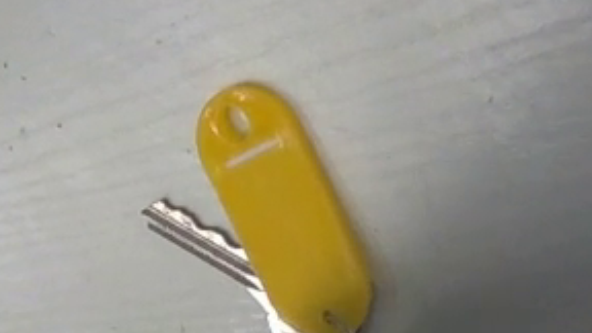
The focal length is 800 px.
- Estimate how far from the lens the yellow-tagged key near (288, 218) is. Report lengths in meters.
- 0.144 meters.
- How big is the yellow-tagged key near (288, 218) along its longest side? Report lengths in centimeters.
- 4.9 centimeters.
